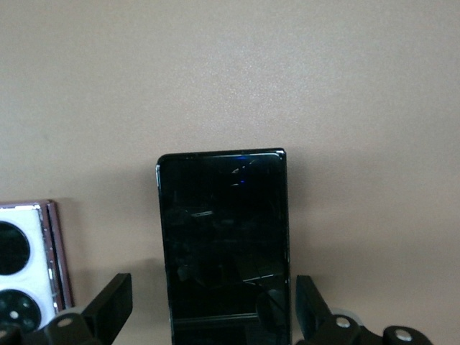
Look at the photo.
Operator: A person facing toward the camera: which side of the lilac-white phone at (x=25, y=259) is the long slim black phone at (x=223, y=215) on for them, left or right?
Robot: Left.
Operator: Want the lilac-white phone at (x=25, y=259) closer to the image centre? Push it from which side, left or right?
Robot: Left.
